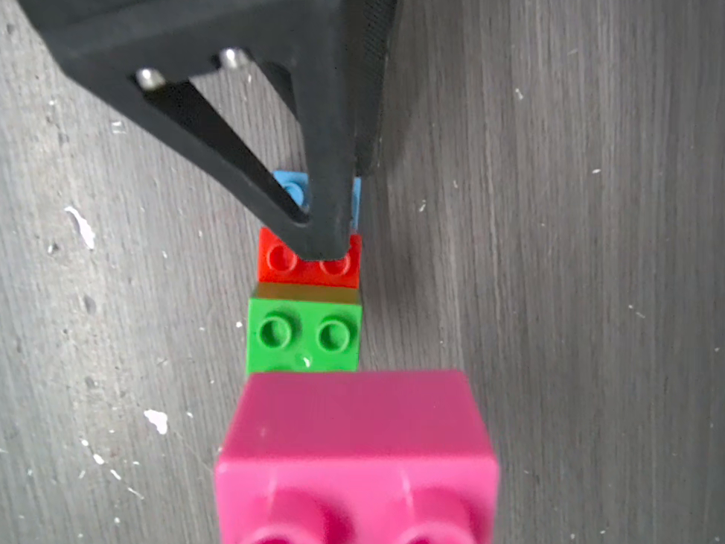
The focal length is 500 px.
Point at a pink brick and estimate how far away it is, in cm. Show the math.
Location: (355, 473)
Edge pixels: (222, 540), (490, 536)
Apparent size = √((490 − 222)² + (540 − 536)²) = 268 px
Real size ≈ 3.1 cm
Depth = focal length × real size ÷ apparent size = 500 × 3.1 ÷ 268 = 5.8 cm
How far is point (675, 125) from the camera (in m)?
0.196
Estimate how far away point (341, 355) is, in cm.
14.1
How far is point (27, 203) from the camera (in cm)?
18.1
